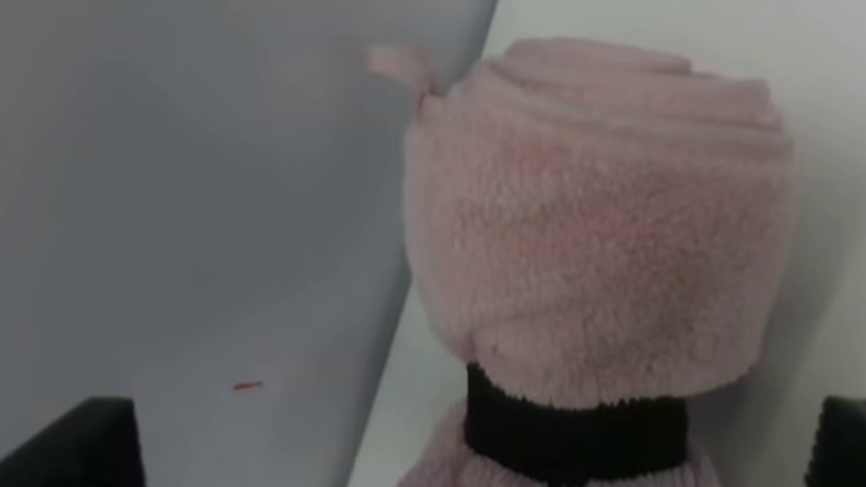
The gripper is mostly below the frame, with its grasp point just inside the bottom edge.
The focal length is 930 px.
lateral correction for the towel at (595, 248): Right.
the towel at (595, 248) forward separation from the gripper tips along the gripper's pointing direction: 9.0 cm.
